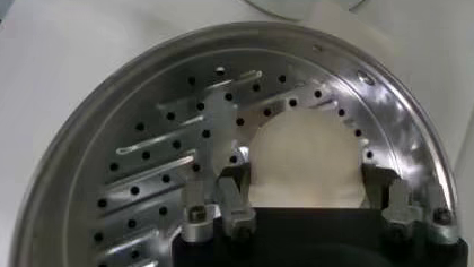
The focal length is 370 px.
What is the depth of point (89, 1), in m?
0.42
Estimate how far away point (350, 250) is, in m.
0.14
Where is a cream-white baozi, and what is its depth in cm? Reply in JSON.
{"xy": [303, 153], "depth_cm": 22.5}
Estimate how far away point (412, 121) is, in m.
0.27
